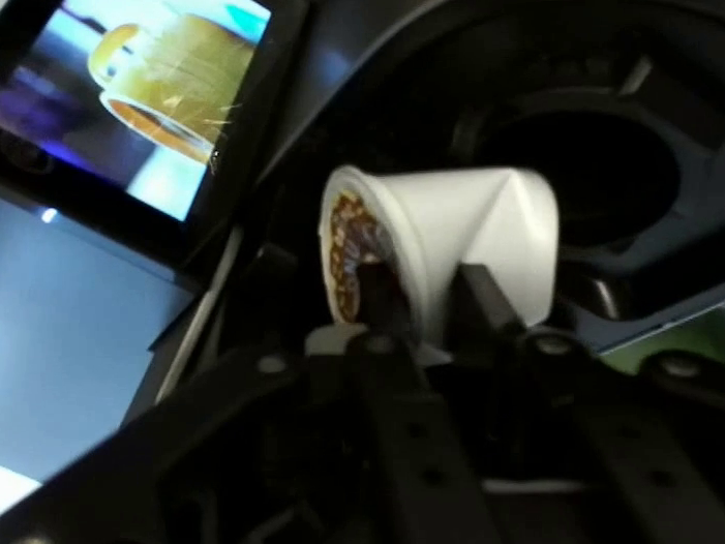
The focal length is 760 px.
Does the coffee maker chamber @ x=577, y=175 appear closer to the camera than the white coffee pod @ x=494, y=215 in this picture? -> No.
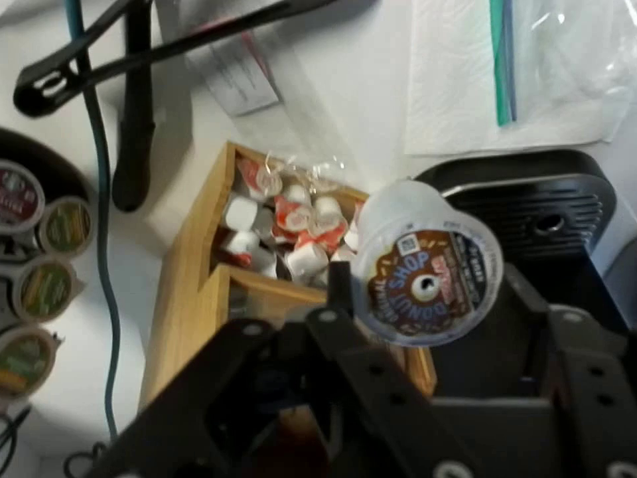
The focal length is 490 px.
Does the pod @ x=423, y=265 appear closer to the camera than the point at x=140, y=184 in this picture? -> Yes.
